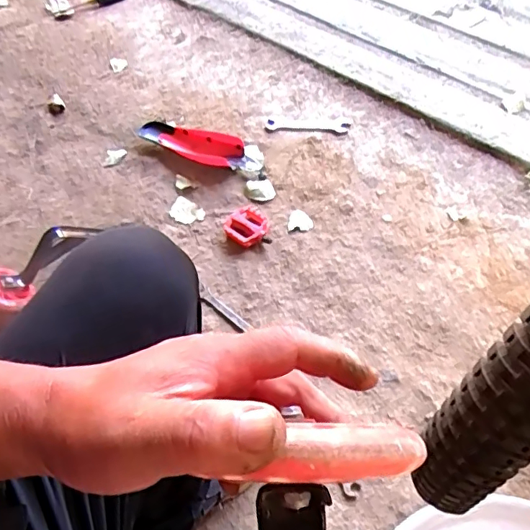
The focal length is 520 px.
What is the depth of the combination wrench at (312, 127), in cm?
116.4
